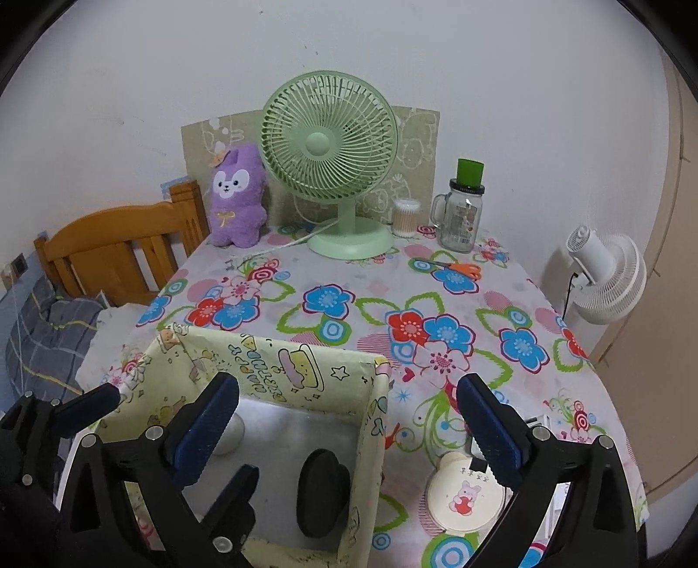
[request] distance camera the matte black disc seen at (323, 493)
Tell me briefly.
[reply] Close to 155 mm.
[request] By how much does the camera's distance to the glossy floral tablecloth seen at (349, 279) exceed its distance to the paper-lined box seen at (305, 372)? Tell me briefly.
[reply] 237 mm, approximately.
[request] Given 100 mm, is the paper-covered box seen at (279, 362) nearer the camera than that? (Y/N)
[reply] N.
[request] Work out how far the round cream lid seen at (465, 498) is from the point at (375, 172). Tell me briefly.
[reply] About 418 mm, straight-line.
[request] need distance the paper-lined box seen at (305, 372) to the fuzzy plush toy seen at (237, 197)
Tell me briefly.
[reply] 432 mm or so.
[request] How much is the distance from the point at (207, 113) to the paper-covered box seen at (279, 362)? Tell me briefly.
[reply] That's roughly 596 mm.
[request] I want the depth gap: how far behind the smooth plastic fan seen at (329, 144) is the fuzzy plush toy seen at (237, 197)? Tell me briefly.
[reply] Roughly 160 mm.
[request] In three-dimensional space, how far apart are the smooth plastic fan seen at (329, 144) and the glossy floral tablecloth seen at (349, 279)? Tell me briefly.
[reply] Just about 214 mm.
